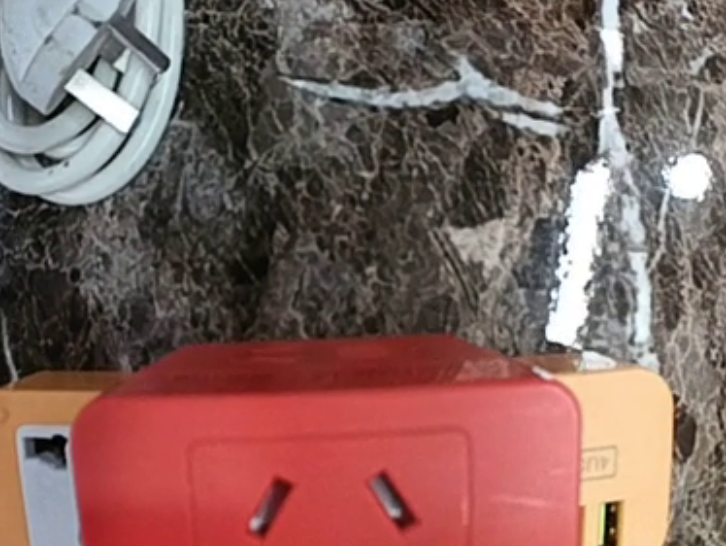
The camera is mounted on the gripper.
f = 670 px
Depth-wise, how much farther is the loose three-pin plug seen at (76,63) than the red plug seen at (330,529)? 53 millimetres.
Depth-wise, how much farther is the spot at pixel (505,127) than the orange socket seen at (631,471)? 30 millimetres.
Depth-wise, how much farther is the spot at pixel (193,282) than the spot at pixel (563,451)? 87 millimetres.
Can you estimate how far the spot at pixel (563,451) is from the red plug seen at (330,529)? 28 millimetres.
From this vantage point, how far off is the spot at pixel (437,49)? 164 millimetres.
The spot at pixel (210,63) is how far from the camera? 161 millimetres.
